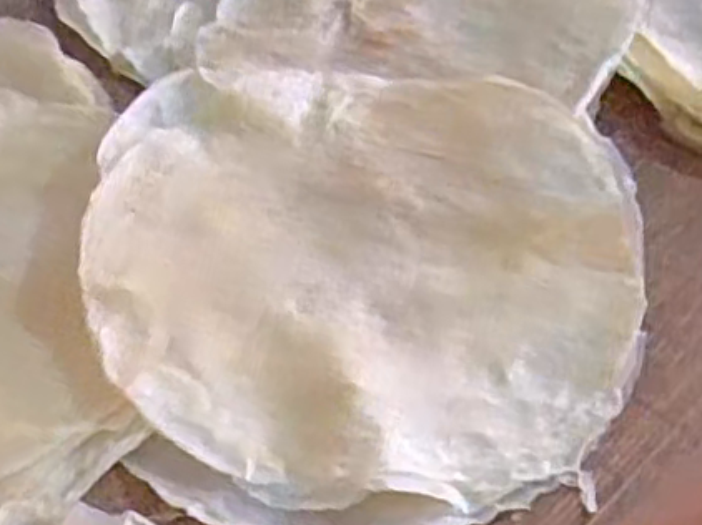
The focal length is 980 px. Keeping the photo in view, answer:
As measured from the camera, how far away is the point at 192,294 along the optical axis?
619 mm

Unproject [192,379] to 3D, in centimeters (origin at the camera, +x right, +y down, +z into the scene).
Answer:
(-9.4, 6.9, 57.5)

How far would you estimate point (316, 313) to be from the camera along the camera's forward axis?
2.021 feet

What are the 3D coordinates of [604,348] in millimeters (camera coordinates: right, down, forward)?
(149, 50, 595)

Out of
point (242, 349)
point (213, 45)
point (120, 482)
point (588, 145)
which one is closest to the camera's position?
point (120, 482)

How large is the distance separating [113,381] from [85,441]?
0.040 metres

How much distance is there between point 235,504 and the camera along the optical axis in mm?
527

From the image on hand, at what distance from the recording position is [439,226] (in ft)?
2.158

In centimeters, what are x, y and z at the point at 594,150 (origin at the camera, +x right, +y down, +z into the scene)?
(16.4, -7.6, 67.9)

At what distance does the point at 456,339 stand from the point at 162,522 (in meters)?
0.208

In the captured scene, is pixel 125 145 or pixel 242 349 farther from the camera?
pixel 125 145

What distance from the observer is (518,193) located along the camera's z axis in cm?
66.0

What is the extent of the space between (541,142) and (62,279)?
0.335m

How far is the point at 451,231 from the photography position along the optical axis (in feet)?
2.142

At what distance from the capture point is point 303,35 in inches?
31.67

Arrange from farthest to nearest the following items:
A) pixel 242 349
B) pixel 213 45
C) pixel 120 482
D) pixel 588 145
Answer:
pixel 213 45
pixel 588 145
pixel 242 349
pixel 120 482

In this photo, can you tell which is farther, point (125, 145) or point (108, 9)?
point (108, 9)

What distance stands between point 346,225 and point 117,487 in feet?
0.779

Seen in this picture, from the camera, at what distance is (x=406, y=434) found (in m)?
0.547

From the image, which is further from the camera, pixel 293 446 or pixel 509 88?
pixel 509 88

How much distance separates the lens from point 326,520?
51.6 centimetres

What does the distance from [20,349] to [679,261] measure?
0.420 meters

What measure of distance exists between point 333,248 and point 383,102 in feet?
0.459
